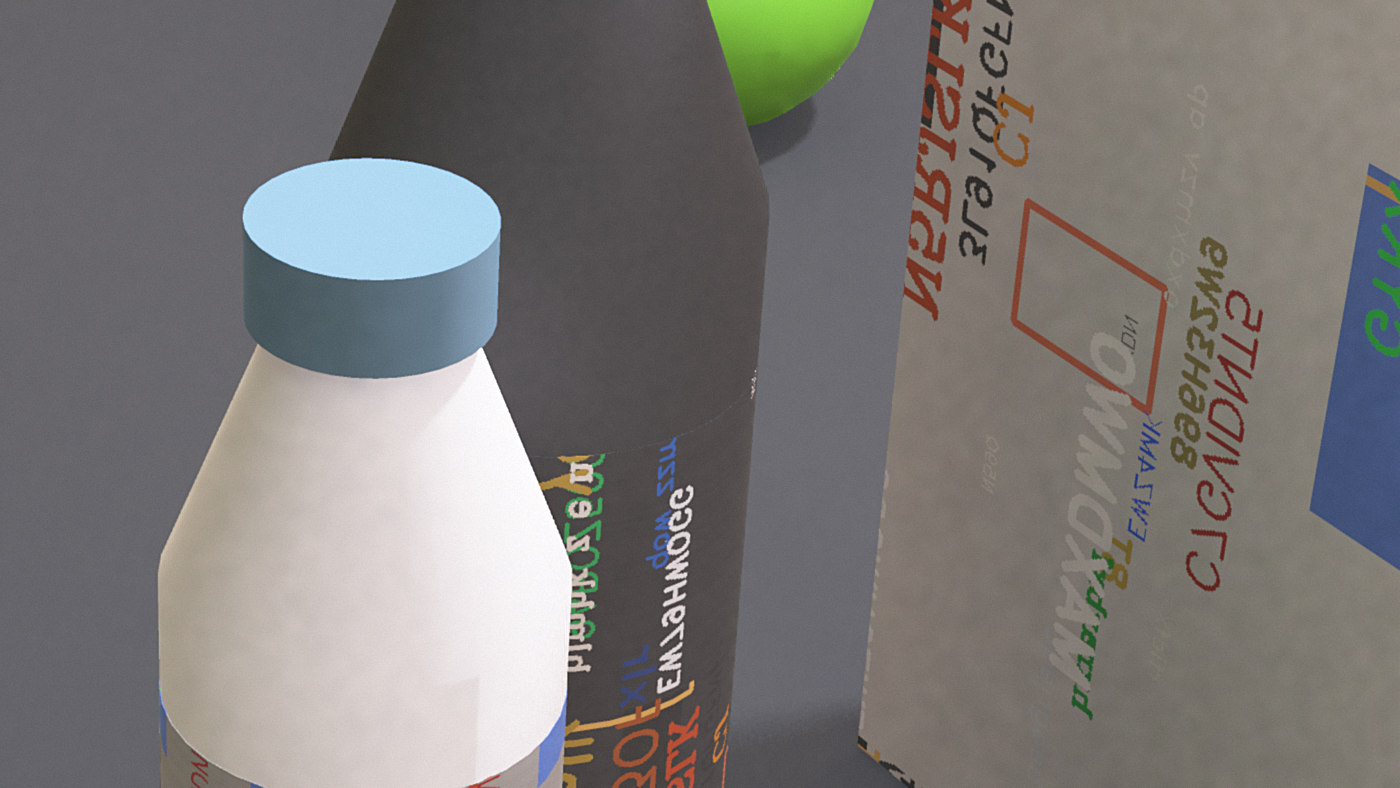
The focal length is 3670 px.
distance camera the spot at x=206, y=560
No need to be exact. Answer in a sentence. Its depth is about 437 millimeters.
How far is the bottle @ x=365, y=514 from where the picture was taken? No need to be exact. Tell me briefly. Maybe 428 millimeters.
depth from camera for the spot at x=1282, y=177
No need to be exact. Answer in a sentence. I'd say 496 millimeters.
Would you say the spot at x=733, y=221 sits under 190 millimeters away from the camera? nope
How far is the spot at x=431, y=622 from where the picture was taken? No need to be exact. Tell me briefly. About 432 millimeters from the camera.
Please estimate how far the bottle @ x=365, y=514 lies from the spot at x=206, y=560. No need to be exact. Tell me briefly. Roughly 23 millimeters in a straight line.
